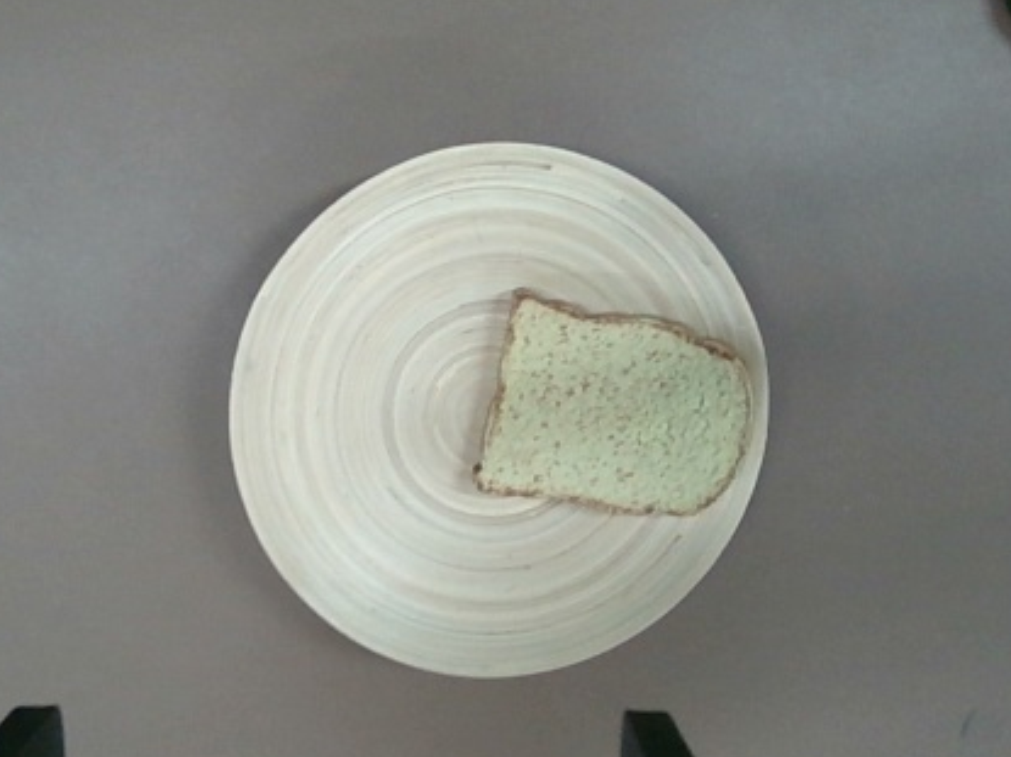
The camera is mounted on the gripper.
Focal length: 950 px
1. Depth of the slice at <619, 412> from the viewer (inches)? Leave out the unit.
20.9
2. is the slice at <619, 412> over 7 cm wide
Yes
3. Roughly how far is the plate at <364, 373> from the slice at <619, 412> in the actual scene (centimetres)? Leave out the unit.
14.6
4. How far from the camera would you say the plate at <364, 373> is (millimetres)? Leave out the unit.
539
